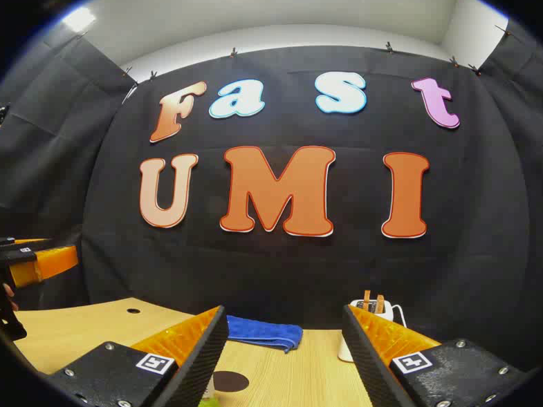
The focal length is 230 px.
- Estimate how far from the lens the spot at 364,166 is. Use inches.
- About 23.3 in
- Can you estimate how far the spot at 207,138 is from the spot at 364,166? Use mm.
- About 537 mm
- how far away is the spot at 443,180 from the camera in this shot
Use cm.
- About 52.1 cm
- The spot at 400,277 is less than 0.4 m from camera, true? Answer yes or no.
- No
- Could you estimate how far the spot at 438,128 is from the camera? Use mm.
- About 554 mm
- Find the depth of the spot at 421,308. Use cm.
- About 47.8 cm
